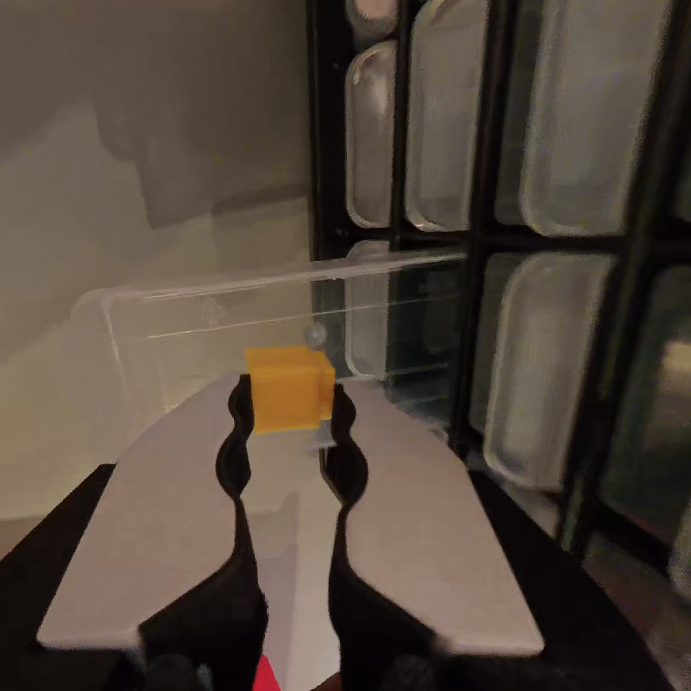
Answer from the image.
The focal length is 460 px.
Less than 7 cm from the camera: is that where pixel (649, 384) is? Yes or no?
No.

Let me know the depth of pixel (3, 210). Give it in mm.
181

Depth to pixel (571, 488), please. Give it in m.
0.113

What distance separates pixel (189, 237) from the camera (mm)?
212

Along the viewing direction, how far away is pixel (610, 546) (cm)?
10.7

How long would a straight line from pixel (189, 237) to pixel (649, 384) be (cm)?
18.2

